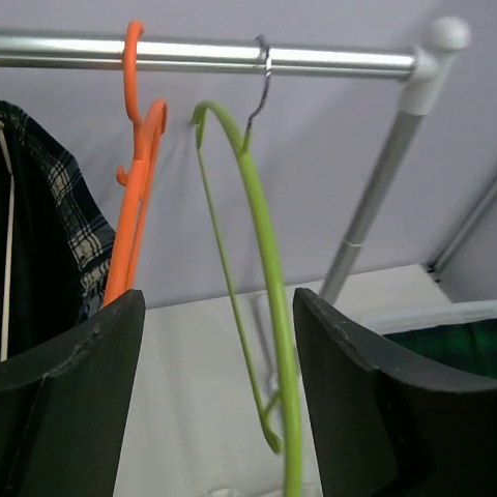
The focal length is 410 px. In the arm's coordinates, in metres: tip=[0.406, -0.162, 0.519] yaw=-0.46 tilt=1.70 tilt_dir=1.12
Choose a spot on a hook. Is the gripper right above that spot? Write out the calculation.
Hook: pixel (266, 59)
Going straight down, the gripper lands: below the picture
Gap right in the picture ≈ 0.027 m
Gap up in the picture ≈ 0.175 m
Picture right, in the arm's axes = (cos(yaw), sin(yaw)) = (cos(-0.46), sin(-0.46)) = (0.896, -0.444)
Picture up, in the arm's axes = (-sin(yaw), cos(yaw)) = (0.444, 0.896)
Move = gap right × picture right + gap up × picture up = 0.027 × (0.896, -0.444) + 0.175 × (0.444, 0.896) = (0.102, 0.145) m
Target = tip + move = (0.406, -0.162) + (0.102, 0.145) = (0.508, -0.017) m
Length of the move = √(0.102² + 0.145²) = 0.177 m
Lined up (within 0.02 m)? 0.177 ≥ 0.02, so no
